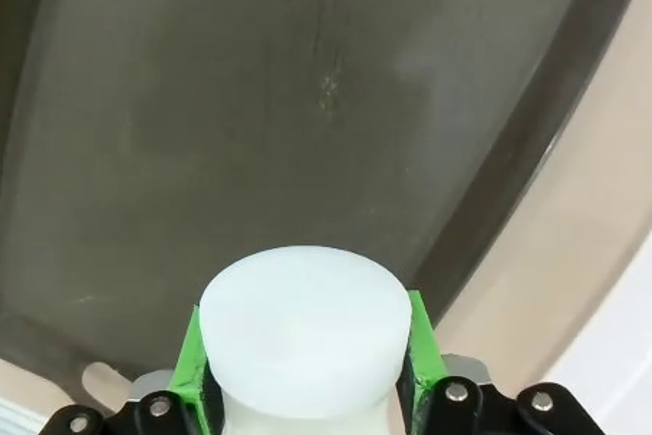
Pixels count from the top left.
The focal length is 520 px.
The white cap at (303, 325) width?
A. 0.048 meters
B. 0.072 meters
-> A
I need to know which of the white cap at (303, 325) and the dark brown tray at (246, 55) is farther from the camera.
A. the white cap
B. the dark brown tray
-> B
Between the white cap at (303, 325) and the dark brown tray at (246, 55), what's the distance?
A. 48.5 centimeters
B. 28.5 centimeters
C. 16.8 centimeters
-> C
